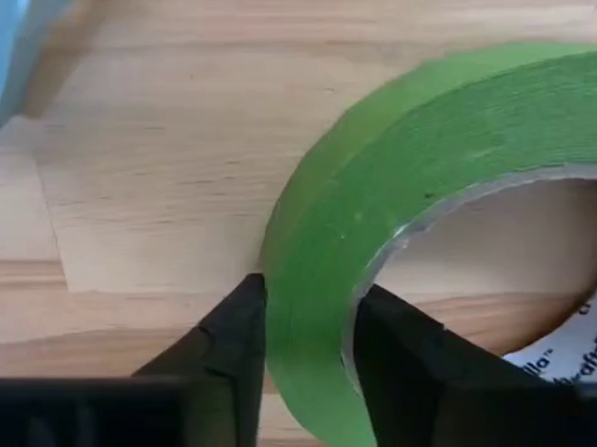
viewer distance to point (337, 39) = 0.095 m
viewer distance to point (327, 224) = 0.085 m
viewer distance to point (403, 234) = 0.086 m
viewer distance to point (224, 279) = 0.123 m
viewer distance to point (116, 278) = 0.117 m
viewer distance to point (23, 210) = 0.103 m
